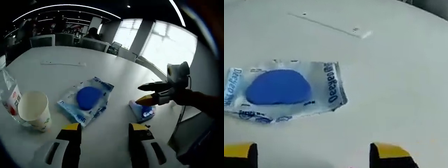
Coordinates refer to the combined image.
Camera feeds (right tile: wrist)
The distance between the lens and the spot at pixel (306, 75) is 28.6 centimetres.
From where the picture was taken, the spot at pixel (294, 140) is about 21.2 centimetres away.
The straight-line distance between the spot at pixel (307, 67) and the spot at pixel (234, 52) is 22.3 centimetres.
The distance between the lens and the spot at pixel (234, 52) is 35.0 centimetres.
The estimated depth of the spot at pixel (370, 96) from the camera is 28.3 centimetres.
